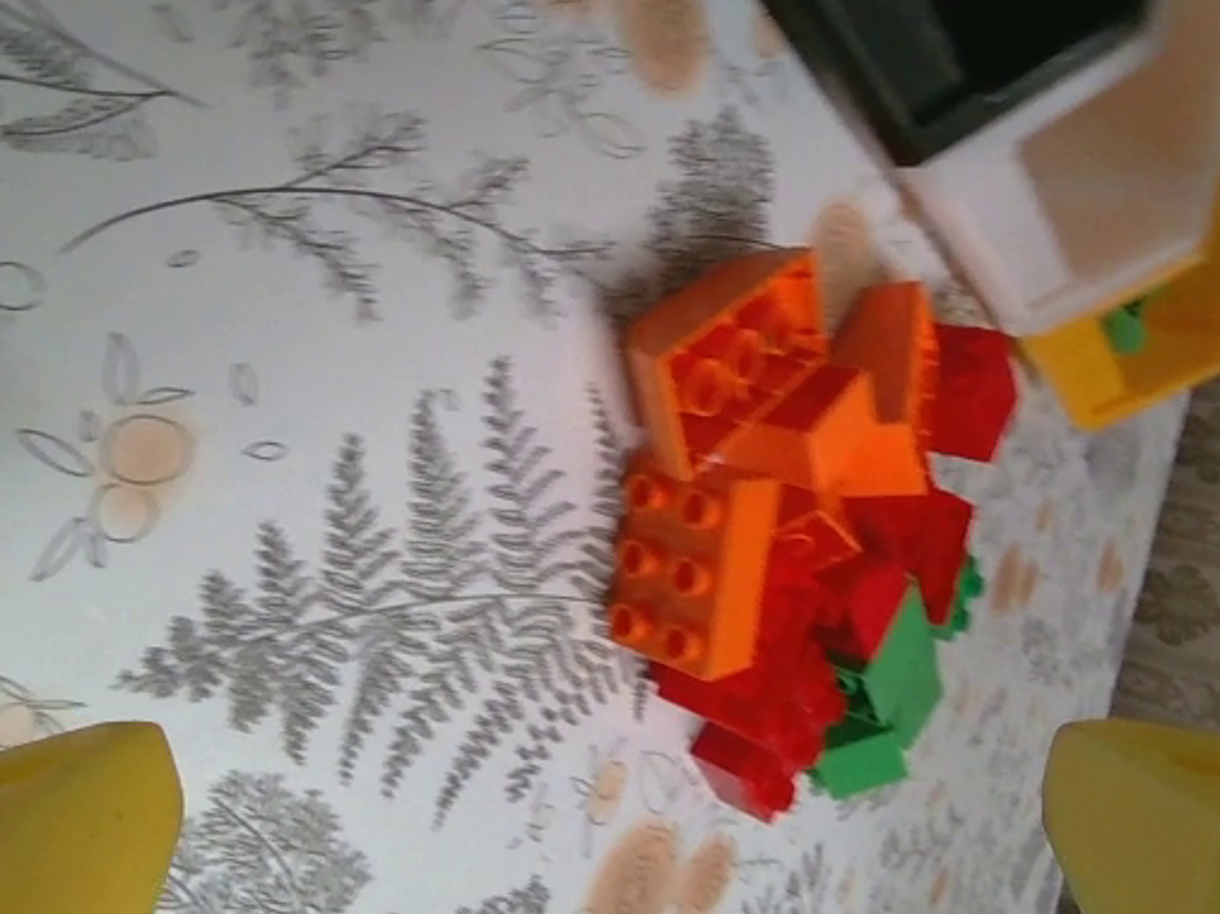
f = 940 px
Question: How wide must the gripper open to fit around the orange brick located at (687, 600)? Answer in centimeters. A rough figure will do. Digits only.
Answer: 4

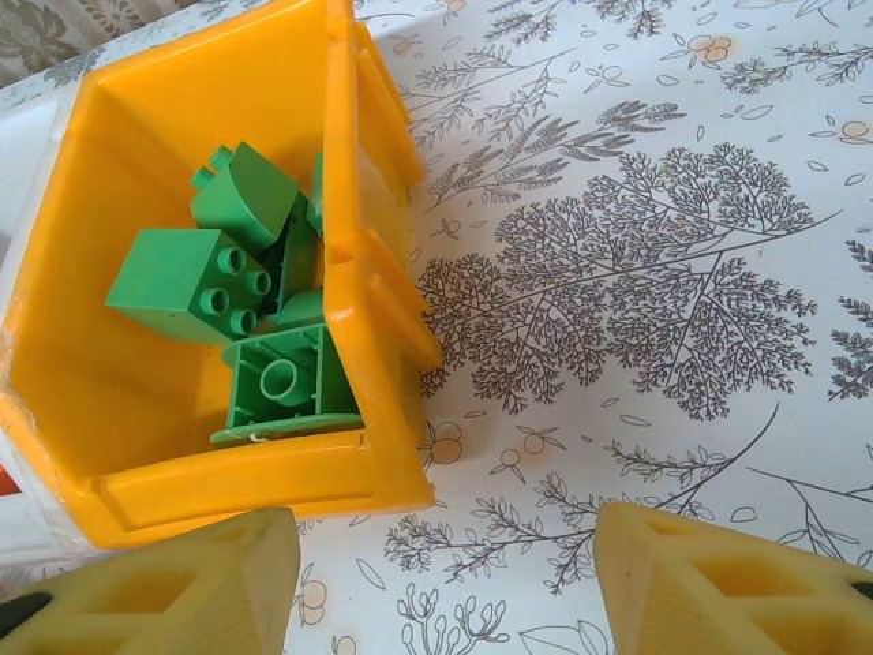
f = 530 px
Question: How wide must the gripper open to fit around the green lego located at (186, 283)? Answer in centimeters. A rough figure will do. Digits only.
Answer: 5

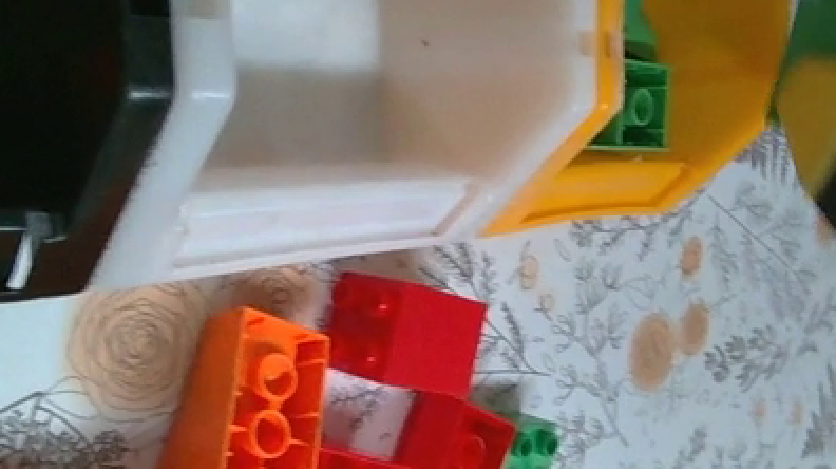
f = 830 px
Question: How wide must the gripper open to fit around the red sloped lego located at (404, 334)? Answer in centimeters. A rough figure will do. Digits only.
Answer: 3

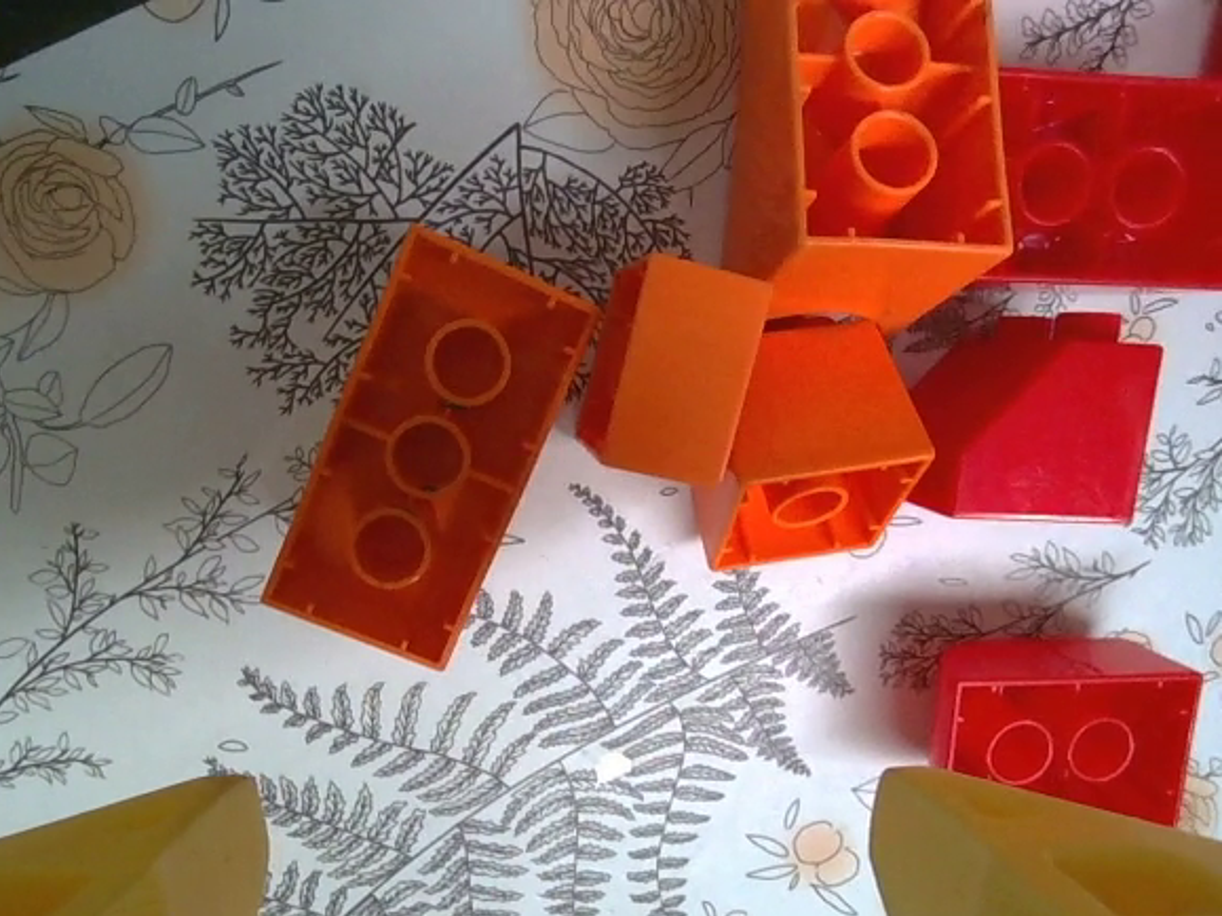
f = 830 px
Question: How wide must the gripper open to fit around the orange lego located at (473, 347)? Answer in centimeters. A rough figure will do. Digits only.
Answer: 3

